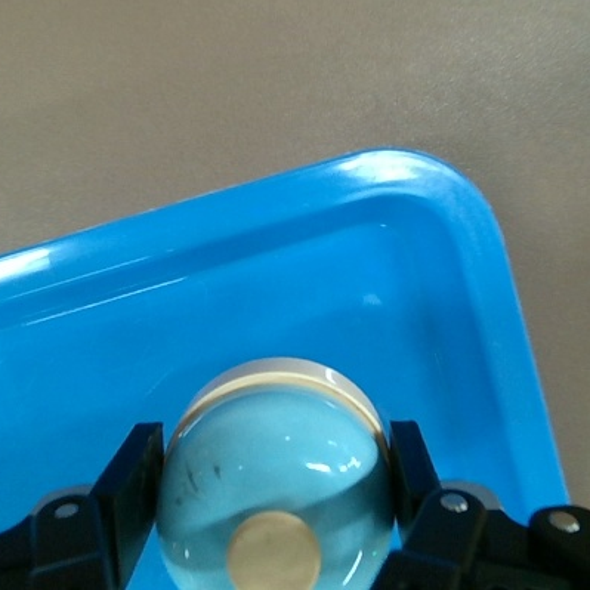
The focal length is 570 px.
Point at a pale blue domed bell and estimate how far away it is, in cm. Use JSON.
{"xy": [275, 465], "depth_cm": 12.6}
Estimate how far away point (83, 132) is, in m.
0.20
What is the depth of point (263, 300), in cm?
20.1
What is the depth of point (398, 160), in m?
0.17
